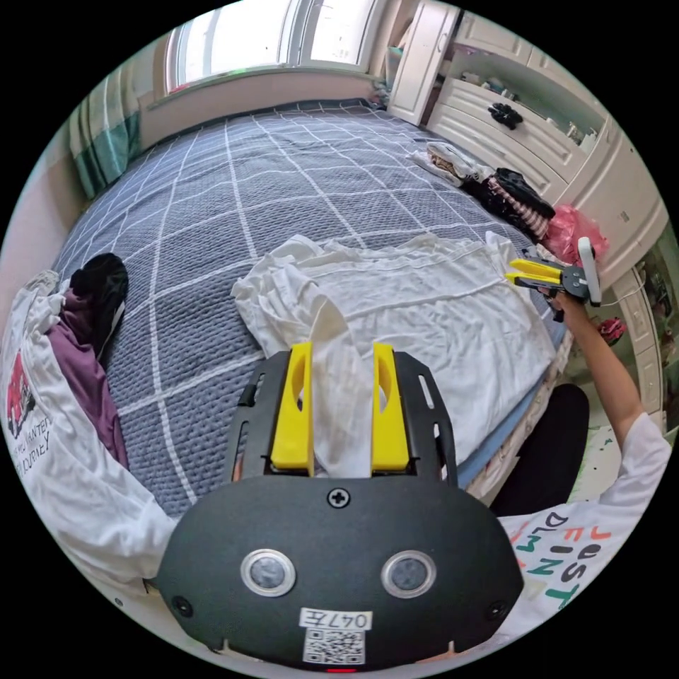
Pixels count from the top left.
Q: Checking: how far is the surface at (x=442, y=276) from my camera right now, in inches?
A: ~14.0 in
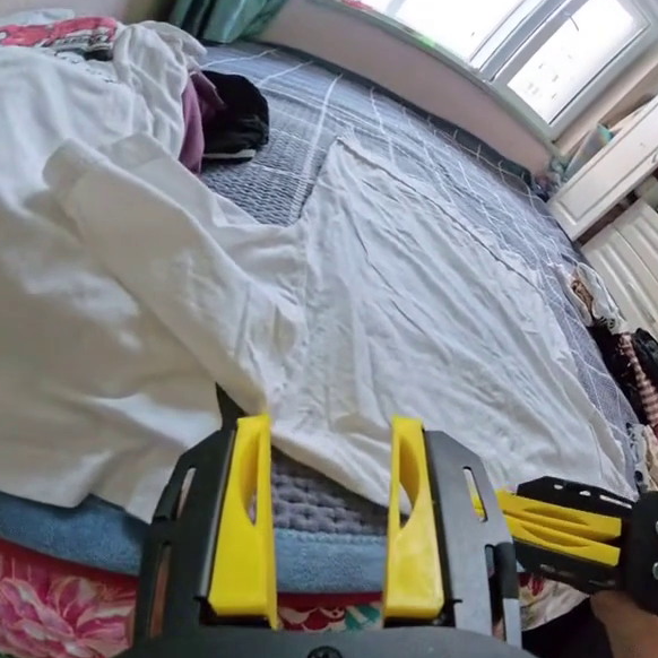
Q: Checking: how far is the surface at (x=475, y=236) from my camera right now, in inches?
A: ~28.6 in
